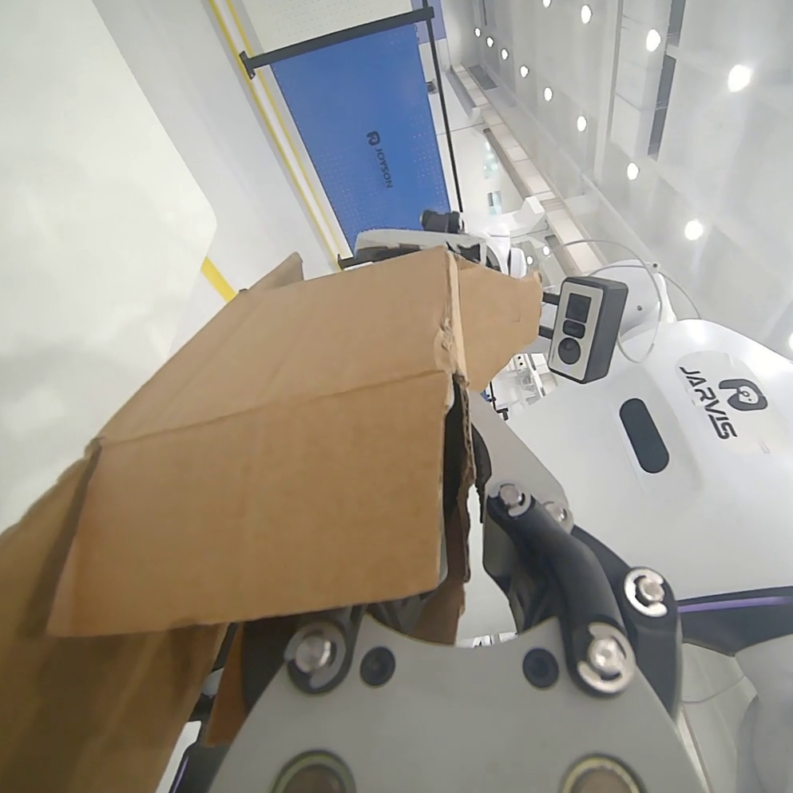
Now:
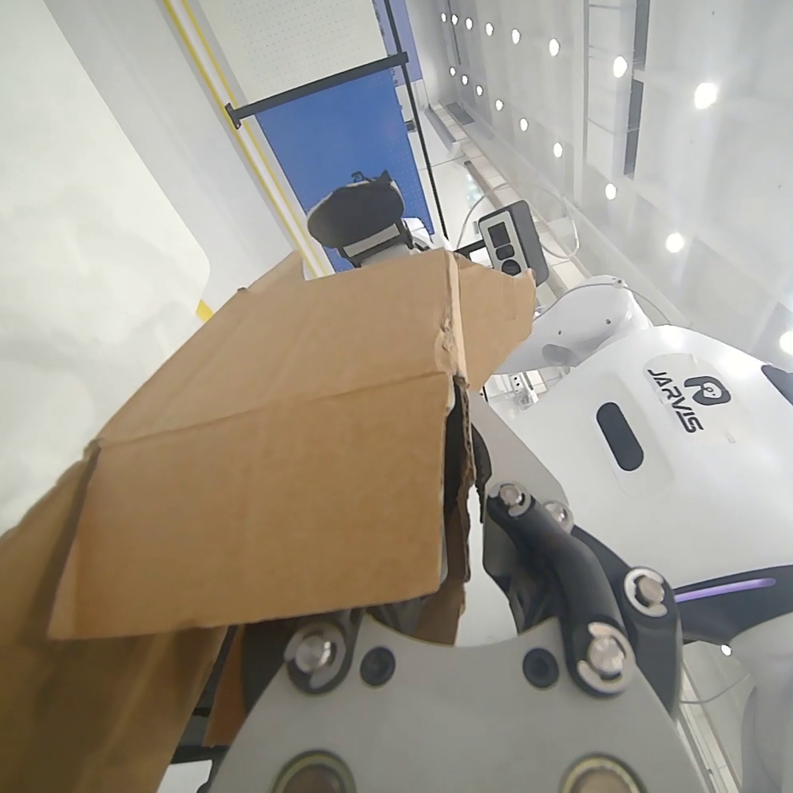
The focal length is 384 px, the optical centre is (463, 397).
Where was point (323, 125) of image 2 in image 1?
[340, 80]
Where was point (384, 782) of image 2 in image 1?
on the gripper
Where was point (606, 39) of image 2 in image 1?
[640, 10]
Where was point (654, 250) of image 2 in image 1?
[672, 236]
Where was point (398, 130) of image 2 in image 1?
[418, 91]
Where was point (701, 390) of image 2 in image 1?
[737, 394]
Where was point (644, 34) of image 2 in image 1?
[682, 8]
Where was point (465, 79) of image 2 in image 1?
[490, 41]
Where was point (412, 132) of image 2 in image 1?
[433, 93]
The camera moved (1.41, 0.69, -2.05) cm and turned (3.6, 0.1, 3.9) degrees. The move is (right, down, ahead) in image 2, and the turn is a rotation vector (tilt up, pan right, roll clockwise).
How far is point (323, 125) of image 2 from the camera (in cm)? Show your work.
Same point in image 1: (340, 80)
Lens distortion: too large to triangulate
Depth ≈ 245.8 cm
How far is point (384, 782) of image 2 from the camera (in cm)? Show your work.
Same point in image 1: it moves with the camera, so can't triangulate
Depth ≈ 4.5 cm
